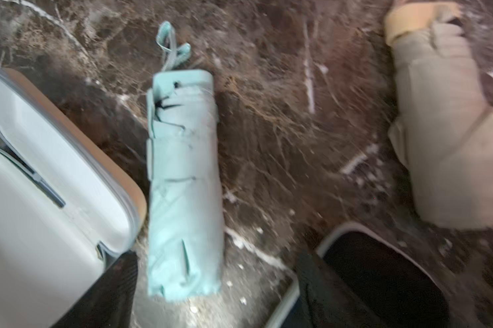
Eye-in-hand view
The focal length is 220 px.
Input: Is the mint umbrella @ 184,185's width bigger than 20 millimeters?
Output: Yes
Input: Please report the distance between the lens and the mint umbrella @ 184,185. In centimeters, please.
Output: 16.3 centimeters
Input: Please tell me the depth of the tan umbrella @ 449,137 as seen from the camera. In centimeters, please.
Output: 15.3 centimeters
